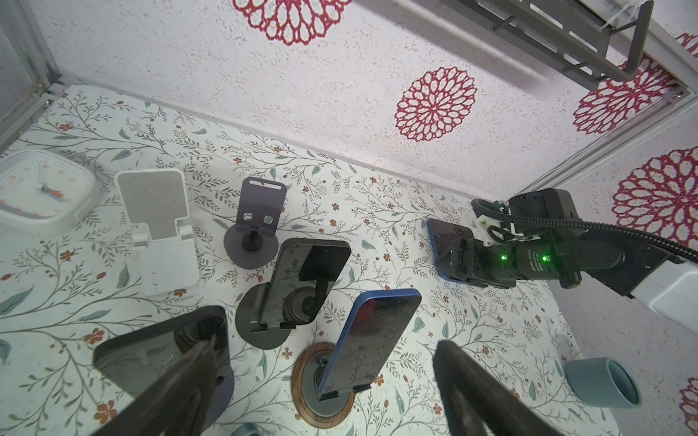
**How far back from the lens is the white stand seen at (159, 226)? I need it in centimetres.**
30.2 cm

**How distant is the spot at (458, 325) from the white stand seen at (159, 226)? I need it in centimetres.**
51.1 cm

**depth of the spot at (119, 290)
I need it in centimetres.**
30.4 cm

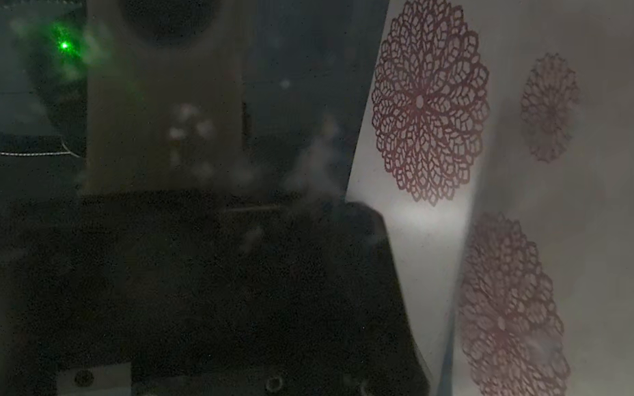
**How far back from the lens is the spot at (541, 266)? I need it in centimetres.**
12.1 cm

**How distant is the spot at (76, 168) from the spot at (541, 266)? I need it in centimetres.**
10.6 cm

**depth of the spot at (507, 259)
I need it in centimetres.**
11.8 cm

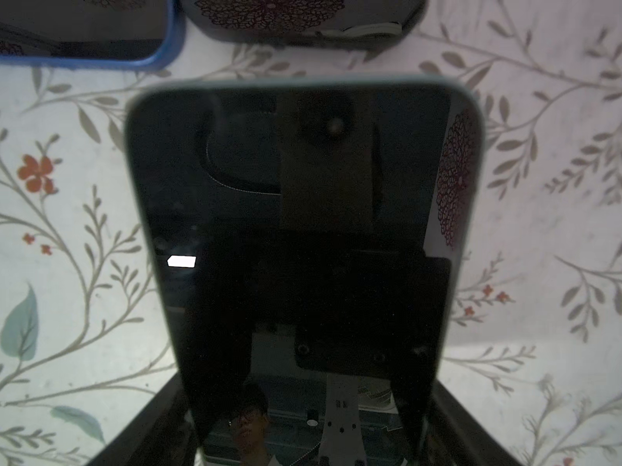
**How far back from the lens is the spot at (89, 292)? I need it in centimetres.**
10.0 cm

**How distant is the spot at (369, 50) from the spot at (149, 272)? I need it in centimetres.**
10.7 cm

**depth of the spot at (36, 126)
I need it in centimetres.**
8.5 cm

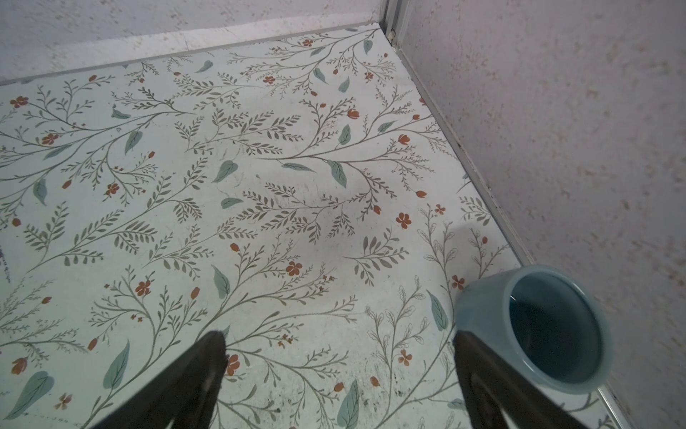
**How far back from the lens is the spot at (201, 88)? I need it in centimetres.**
32.6 cm

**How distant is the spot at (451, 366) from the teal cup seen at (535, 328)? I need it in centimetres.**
8.4 cm

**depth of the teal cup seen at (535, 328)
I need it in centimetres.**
21.9 cm

